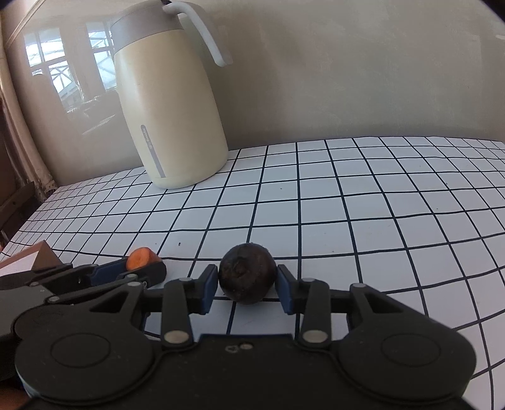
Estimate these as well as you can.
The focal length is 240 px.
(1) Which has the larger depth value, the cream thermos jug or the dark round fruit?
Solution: The cream thermos jug is further.
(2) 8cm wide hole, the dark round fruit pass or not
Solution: yes
